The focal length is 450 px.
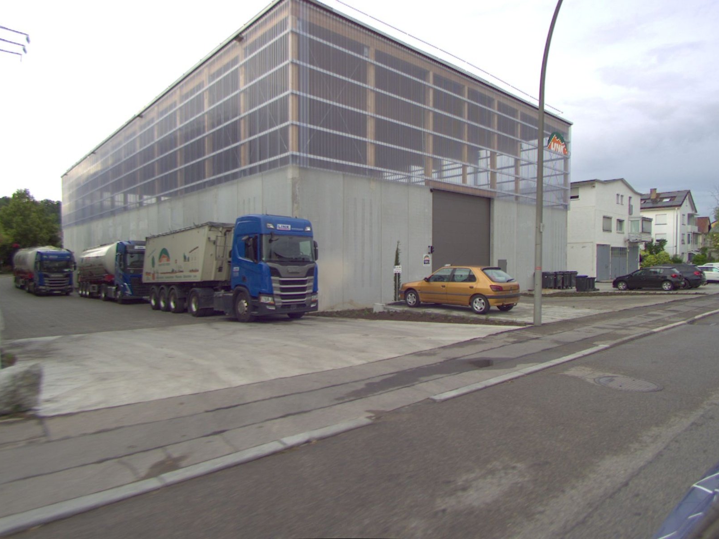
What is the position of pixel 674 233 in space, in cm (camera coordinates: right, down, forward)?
(4618, -506, 6654)

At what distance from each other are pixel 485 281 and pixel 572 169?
27.4 meters

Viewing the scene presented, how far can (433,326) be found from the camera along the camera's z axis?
11275 mm

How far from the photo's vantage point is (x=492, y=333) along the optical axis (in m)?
9.52

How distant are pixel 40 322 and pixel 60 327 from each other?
2.42 m

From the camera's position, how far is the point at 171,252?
65.2ft

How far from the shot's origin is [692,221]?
7293 cm

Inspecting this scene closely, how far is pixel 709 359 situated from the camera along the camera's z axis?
7.45 meters

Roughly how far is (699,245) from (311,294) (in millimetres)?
76815

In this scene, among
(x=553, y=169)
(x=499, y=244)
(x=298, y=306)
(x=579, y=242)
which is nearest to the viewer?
(x=298, y=306)

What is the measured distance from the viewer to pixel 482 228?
27.9 m

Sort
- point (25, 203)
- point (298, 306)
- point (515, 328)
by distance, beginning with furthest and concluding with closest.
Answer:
1. point (25, 203)
2. point (298, 306)
3. point (515, 328)

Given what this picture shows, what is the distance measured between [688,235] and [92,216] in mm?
79939

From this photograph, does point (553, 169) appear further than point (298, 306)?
Yes

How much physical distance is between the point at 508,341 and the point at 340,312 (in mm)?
9131

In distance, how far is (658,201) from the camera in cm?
6841

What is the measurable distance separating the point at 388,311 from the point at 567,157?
27.8 metres

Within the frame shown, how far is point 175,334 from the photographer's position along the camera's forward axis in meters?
11.5

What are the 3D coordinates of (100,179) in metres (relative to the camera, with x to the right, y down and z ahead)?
(-24.50, -8.17, 41.59)

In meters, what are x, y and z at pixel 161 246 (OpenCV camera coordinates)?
(-9.37, -1.06, 20.83)

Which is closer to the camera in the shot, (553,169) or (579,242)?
(553,169)

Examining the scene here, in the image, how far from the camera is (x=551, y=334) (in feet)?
31.7

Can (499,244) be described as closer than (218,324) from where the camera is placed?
No
